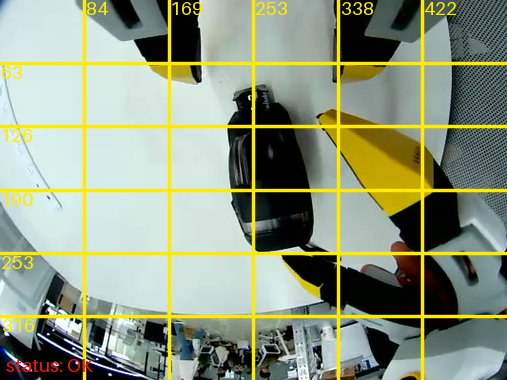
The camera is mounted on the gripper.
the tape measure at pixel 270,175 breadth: 4.4 cm.
